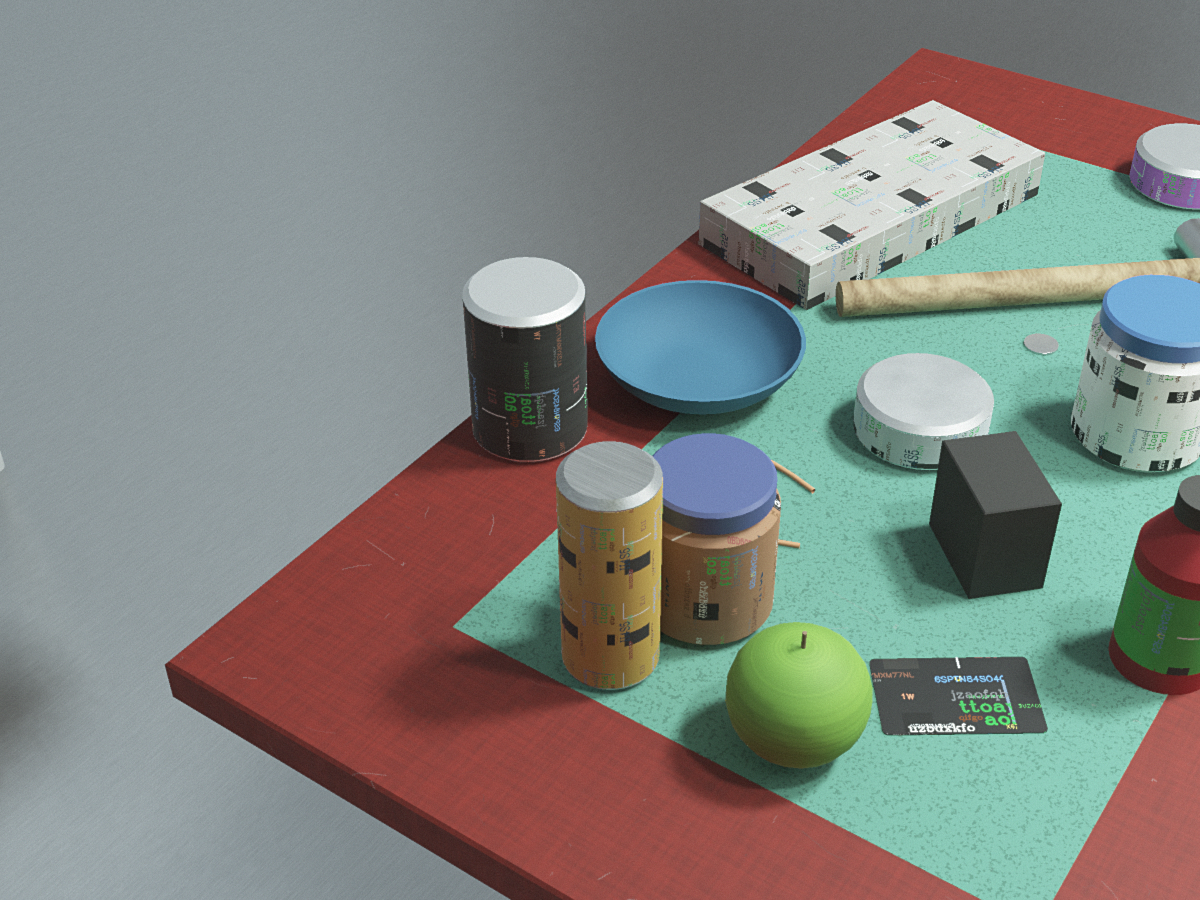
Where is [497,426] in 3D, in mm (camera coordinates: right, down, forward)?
(-63, -15, 990)

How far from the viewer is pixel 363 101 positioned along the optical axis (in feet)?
9.601

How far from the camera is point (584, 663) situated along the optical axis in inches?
33.25

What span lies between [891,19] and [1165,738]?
2.574 m

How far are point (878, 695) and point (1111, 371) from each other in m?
0.262

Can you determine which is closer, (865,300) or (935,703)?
(935,703)

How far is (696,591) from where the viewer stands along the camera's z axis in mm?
850

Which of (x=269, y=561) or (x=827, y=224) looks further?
(x=269, y=561)

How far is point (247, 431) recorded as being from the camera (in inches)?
85.46

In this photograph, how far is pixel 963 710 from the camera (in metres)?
0.842

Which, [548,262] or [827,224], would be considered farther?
[827,224]

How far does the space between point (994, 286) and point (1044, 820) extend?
0.448 metres

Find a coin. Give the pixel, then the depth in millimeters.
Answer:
[1041,344], 1097 millimeters

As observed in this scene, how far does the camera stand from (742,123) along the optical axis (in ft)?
9.337

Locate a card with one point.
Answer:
(956, 696)

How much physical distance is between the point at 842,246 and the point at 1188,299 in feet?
0.826

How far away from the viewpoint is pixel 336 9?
3.244 m

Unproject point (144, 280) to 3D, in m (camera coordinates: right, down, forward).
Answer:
(-0.701, -0.261, 2.466)

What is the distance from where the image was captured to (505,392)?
38.18 inches
